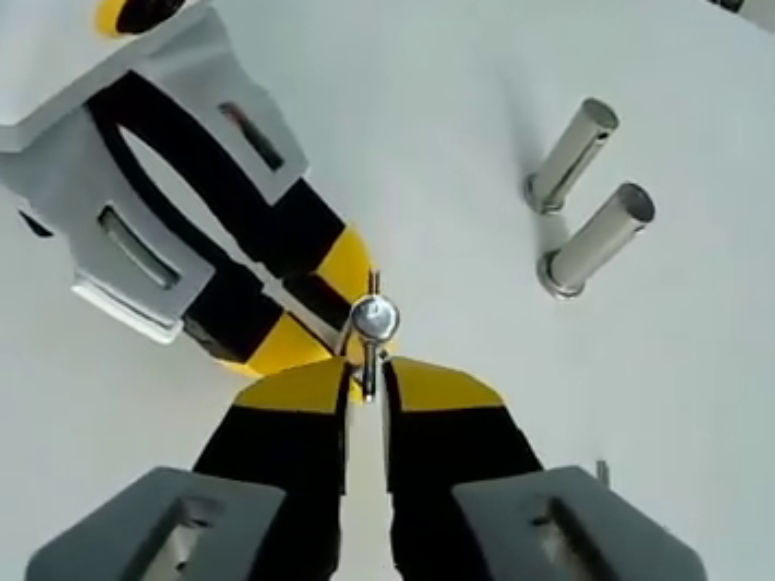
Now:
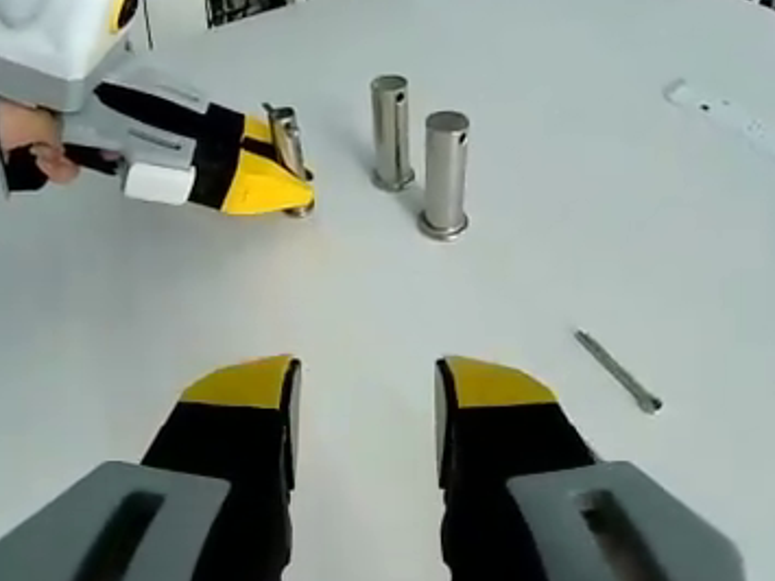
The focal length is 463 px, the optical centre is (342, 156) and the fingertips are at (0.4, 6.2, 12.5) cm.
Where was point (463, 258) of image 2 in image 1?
[562, 323]
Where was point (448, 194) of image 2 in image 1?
[587, 259]
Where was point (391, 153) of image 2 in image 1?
[559, 175]
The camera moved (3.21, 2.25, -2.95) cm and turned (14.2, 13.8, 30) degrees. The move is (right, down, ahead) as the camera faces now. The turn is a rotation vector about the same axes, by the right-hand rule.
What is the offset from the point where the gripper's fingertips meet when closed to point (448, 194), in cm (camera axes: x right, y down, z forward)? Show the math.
Same point in image 1: (587, 259)
Lens distortion: too large to triangulate
Estimated depth ≈ 21.6 cm
Right of the camera = (x − centre x) × depth ÷ focal length = (448 − 342) × 21.6 ÷ 463 = 4.9 cm
Down from the camera = (y − centre y) × depth ÷ focal length = (194 − 156) × 21.6 ÷ 463 = 1.8 cm
Offset = (right, down, depth) − fingertips = (4.9, 1.8, 21.6) − (0.4, 6.2, 12.5) = (4.5, -4.4, 9.1) cm
Between the fingers? no
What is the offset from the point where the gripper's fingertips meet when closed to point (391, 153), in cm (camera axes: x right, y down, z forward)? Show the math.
Same point in image 1: (559, 175)
Lens distortion: too large to triangulate
Estimated depth ≈ 25.5 cm
Right of the camera = (x − centre x) × depth ÷ focal length = (391 − 342) × 25.5 ÷ 463 = 2.7 cm
Down from the camera = (y − centre y) × depth ÷ focal length = (153 − 156) × 25.5 ÷ 463 = -0.2 cm
Offset = (right, down, depth) − fingertips = (2.7, -0.2, 25.5) − (0.4, 6.2, 12.5) = (2.3, -6.4, 13.0) cm
Between the fingers? no
